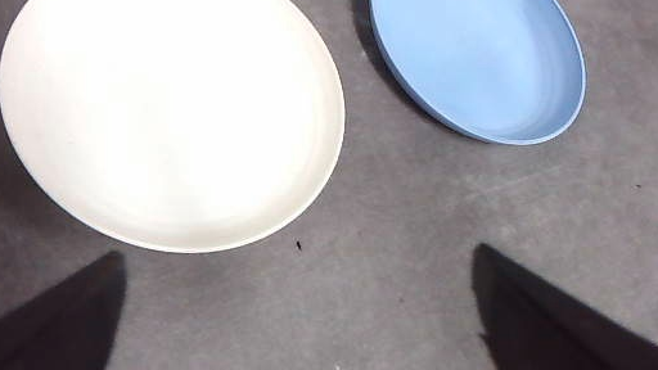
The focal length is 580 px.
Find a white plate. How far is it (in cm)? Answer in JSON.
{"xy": [172, 99], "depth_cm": 37.0}
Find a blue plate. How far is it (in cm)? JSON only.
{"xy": [480, 32], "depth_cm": 50.3}
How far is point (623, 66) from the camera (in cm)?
56.7
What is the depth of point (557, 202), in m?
0.458
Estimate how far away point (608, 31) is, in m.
0.581
